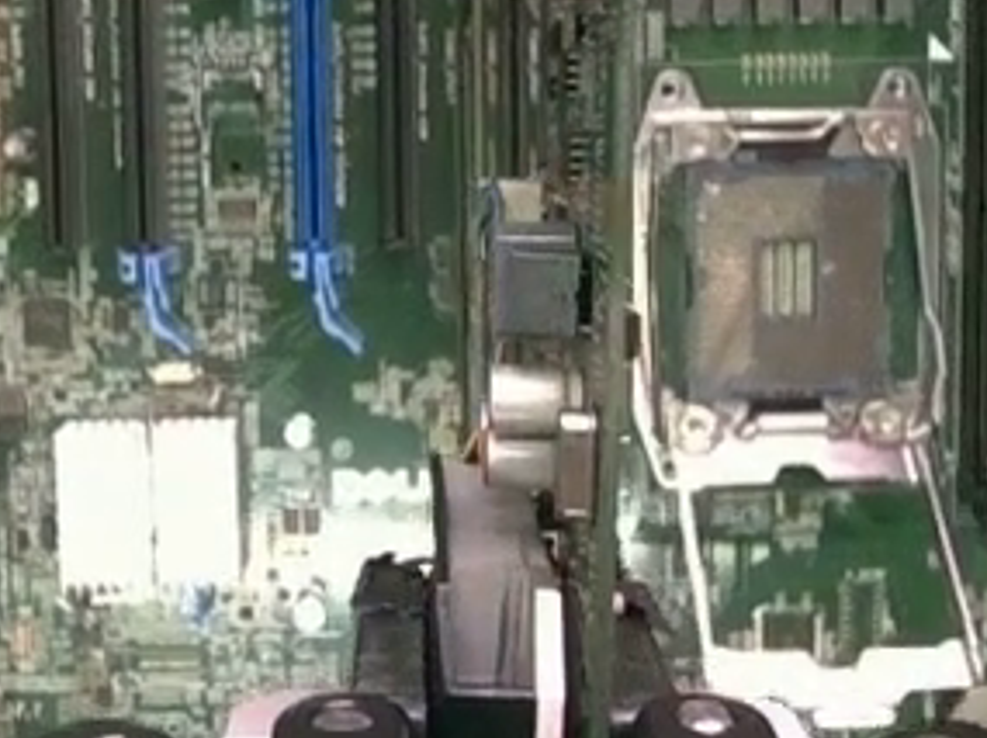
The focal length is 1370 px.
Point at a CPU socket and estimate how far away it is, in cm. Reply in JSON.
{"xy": [787, 220], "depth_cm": 33.5}
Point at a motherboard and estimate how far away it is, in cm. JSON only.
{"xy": [223, 140], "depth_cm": 33.3}
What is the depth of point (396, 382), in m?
0.337
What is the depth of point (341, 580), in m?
0.341
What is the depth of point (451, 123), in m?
0.332
